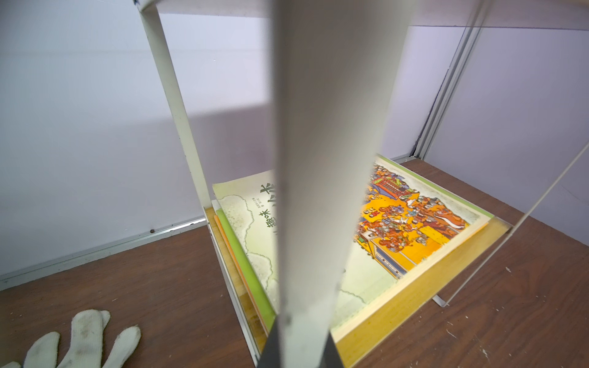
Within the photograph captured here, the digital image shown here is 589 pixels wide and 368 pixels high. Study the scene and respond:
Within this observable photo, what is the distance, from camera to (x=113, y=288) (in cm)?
34.2

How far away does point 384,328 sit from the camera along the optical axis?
145 millimetres

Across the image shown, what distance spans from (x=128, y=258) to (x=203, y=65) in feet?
1.16

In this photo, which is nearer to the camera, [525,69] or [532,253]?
[532,253]

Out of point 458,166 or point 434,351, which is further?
point 458,166

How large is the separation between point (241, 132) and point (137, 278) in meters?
0.31

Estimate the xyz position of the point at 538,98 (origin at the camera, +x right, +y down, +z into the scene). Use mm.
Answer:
(549, -197, 463)

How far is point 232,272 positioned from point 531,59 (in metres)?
0.74

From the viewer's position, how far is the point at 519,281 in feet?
1.17

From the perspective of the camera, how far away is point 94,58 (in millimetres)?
284

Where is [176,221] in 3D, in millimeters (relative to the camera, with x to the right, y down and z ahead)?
(-270, 64, 468)

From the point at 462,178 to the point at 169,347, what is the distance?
807mm

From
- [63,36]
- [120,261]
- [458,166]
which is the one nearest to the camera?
[63,36]

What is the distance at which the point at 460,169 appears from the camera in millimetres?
633

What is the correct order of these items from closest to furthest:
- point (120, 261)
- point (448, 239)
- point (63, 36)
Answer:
point (448, 239)
point (63, 36)
point (120, 261)

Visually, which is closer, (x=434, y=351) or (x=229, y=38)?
(x=434, y=351)

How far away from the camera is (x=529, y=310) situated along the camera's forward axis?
322 mm

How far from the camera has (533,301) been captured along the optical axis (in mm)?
332

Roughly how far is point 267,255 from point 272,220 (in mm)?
39

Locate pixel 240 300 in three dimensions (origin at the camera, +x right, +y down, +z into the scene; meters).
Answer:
(-0.042, 0.079, 0.159)

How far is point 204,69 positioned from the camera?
0.35m

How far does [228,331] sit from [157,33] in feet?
1.07

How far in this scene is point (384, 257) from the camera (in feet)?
0.56
